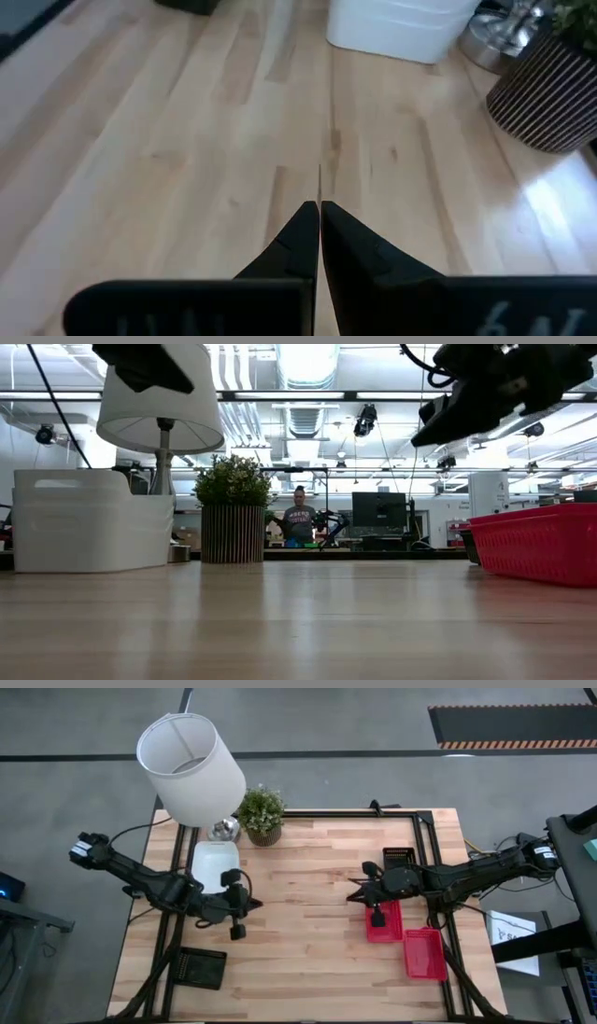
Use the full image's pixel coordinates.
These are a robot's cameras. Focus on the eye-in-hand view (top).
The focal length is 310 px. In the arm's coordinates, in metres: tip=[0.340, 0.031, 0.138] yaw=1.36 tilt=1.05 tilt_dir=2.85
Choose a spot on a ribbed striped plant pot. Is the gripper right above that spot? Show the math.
Ribbed striped plant pot: at (550, 89)
Going straight down, the gripper lands at: (284, 320)
Offset right in the picture ≈ 0.279 m
Offset up in the picture ≈ 0.221 m
Picture right, in the arm's axes = (cos(yaw), sin(yaw)) = (cos(1.36), sin(1.36)) = (0.209, 0.978)
Picture up, in the arm's axes = (-sin(yaw), cos(yaw)) = (-0.978, 0.209)
Move = offset right * picture right + offset up * picture up = 0.279 * (0.209, 0.978) + 0.221 * (-0.978, 0.209) = (-0.158, 0.319) m
New position = tip + move = (0.340, 0.031) + (-0.158, 0.319) = (0.182, 0.350) m
Distance to move = sqrt((-0.158)^2 + 0.319^2) = 0.356 m
Lined up (within 0.02 m)? 0.356 >= 0.02, so no
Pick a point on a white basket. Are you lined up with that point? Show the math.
White basket: at (396, 26)
Going straight down, the gripper lands at: (284, 320)
Offset right in the picture ≈ 0.136 m
Offset up in the picture ≈ 0.352 m
Picture right, in the arm's axes = (cos(yaw), sin(yaw)) = (cos(1.36), sin(1.36)) = (0.209, 0.978)
Picture up, in the arm's axes = (-sin(yaw), cos(yaw)) = (-0.978, 0.209)
Move = offset right * picture right + offset up * picture up = 0.136 * (0.209, 0.978) + 0.352 * (-0.978, 0.209) = (-0.316, 0.207) m
New position = tip + move = (0.340, 0.031) + (-0.316, 0.207) = (0.024, 0.238) m
Distance to move = sqrt((-0.316)^2 + 0.207^2) = 0.378 m
Lined up (within 0.02 m)? 0.378 >= 0.02, so no
